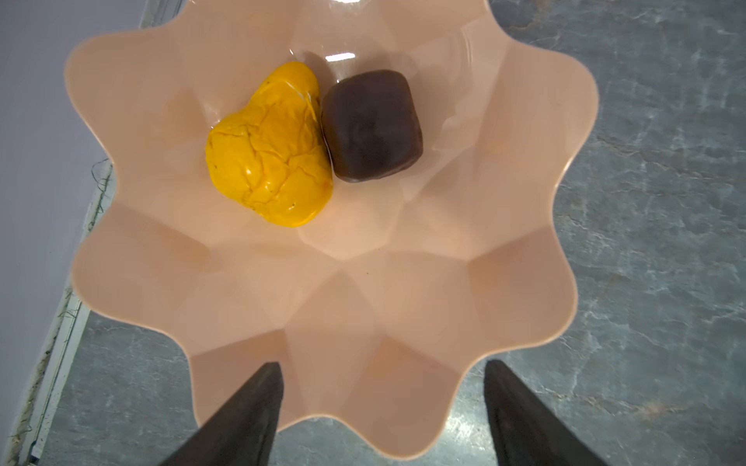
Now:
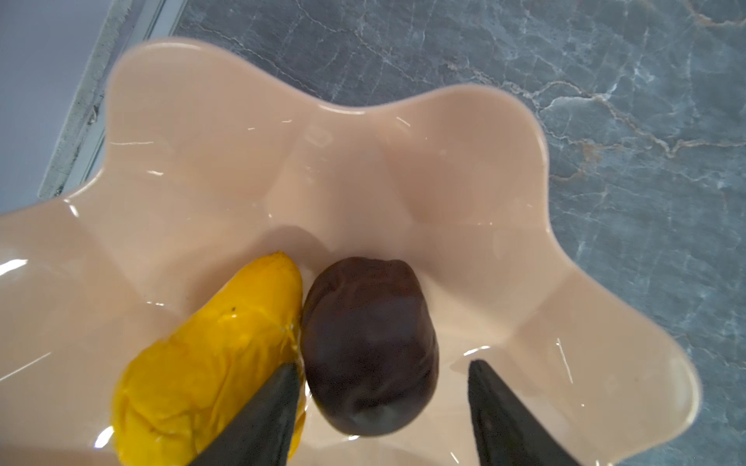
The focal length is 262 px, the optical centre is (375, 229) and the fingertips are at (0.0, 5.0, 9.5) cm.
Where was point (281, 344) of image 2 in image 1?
[304, 113]
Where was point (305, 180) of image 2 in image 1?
[319, 30]
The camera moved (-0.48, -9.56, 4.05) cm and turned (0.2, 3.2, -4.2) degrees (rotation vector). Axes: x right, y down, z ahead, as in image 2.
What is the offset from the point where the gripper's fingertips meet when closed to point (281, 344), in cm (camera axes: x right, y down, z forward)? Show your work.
In image 1: (304, 113)
Lens distortion: small, but non-square pixels can throw off triangulation
Depth: about 9.3 cm
Right of the camera: about -3.3 cm
Down from the camera: about 3.8 cm
From the fingertips = (right, down, depth) - fingertips = (-3.3, 3.8, 9.3) - (0.0, 5.0, 9.5) = (-3.3, -1.2, -0.2) cm
If I closed now, would that point be between the fingertips? maybe
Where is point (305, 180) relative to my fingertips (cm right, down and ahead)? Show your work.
In image 1: (319, 30)
Lens distortion: small, but non-square pixels can throw off triangulation
Depth: about 10.4 cm
Right of the camera = (x - centre x) * depth / focal length = (305 - 375) * 10.4 / 262 = -2.8 cm
Down from the camera = (y - centre y) * depth / focal length = (180 - 229) * 10.4 / 262 = -1.9 cm
From the fingertips = (right, down, depth) - fingertips = (-2.8, -1.9, 10.4) - (0.0, 5.0, 9.5) = (-2.8, -6.9, 0.9) cm
If I closed now, would that point be between the fingertips? no
